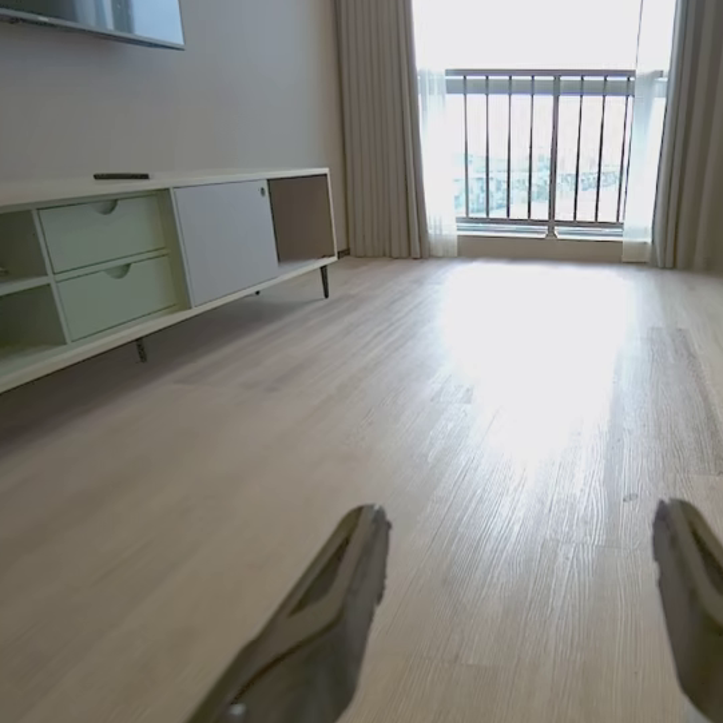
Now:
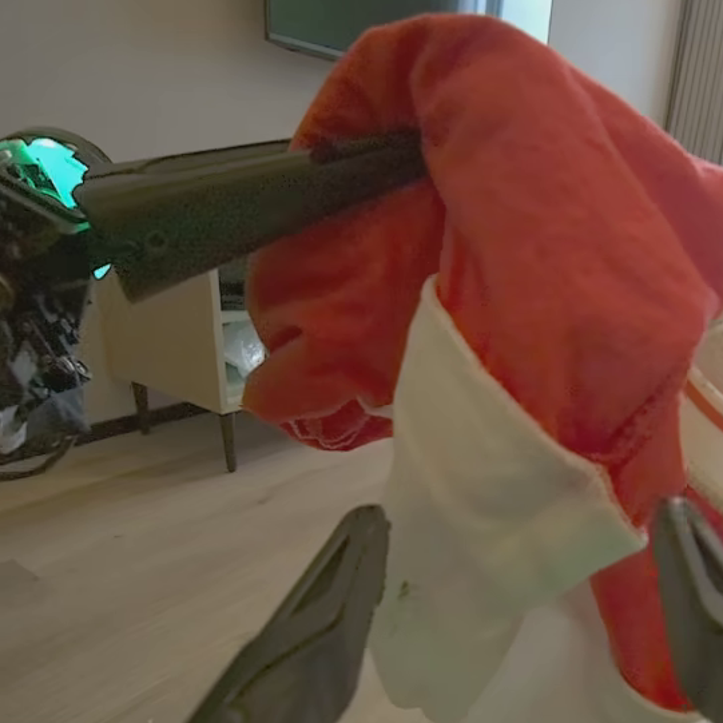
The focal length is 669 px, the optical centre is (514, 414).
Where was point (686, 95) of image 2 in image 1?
[361, 26]
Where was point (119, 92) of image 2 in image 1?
out of view
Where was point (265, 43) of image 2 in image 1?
out of view
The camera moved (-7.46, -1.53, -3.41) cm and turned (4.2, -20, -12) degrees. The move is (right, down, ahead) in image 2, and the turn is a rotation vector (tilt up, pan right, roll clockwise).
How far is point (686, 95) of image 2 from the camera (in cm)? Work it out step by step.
In image 1: (361, 26)
Lens distortion: small
Without the rotation = (361, 26) rotated by (-4.2, 20, 12) degrees = (673, 90)
Shift in x = 673 - 686 = -13 px
Pixels from centre = 673 - 514 = 159 px
Depth = (focal length * move right - pixels from centre * move ahead) / shift = (669 * (-7.46) - 159 * (-3.41)) / (-13) = (-4990.74 - (-542.19)) / (-13) = -4448.55 / (-13) = 342.2 cm
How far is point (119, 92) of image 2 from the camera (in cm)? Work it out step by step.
In image 1: out of view, so can't triangulate
Depth ~ 132.0 cm
